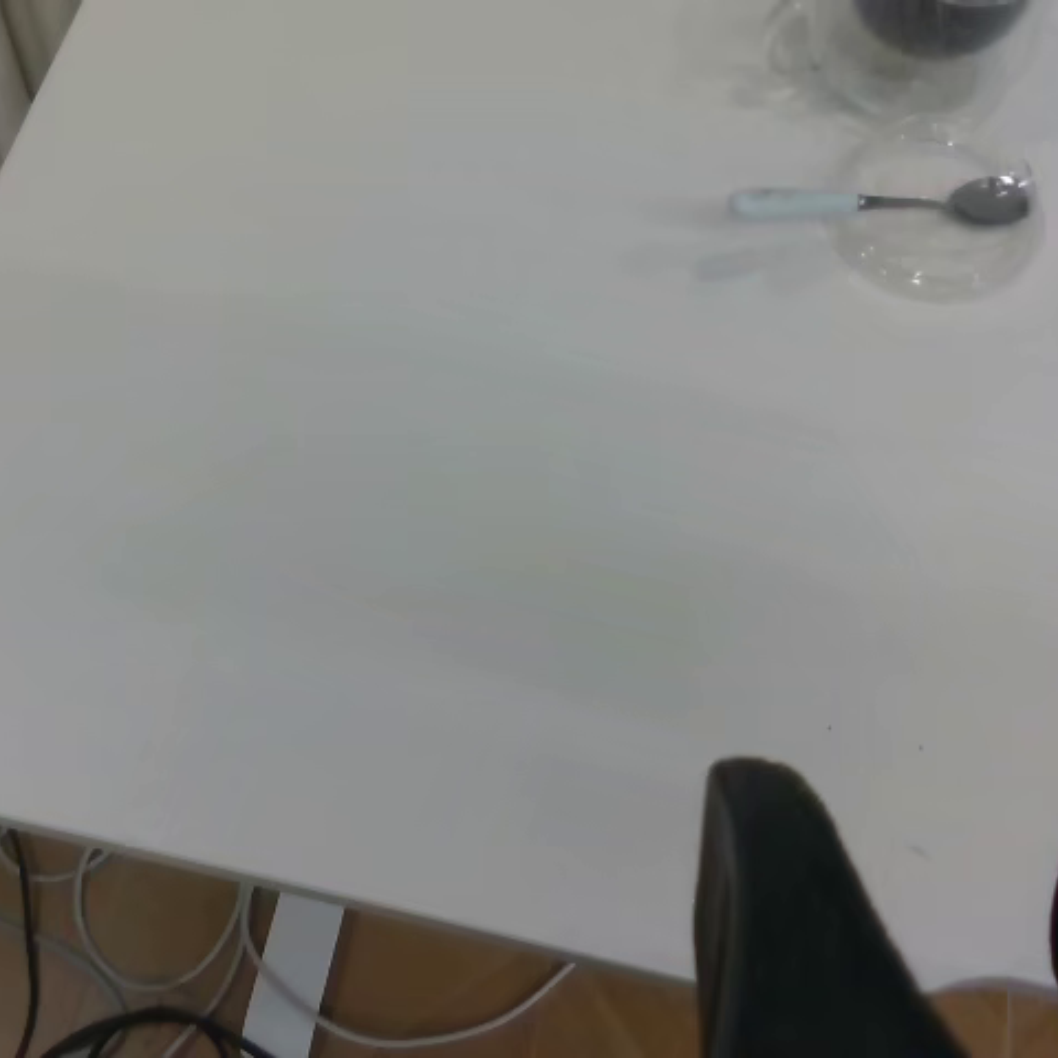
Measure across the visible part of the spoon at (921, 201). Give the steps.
Physical size ≈ 12.6 cm
Endpoints: (730, 201), (1030, 201)
Size in the image = 1030 − 730 = 300 px
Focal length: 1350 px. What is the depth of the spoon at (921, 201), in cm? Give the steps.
Depth = focal length × physical size / size in the image = 1350 × 12.6 / 300 = 56.7 cm
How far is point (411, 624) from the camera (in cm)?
50.6
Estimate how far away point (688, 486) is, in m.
0.527
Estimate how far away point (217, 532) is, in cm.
52.5
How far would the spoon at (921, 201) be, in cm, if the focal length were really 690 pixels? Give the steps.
Depth = focal length × physical size / size in the image = 690 × 12.6 / 300 = 29.0 cm
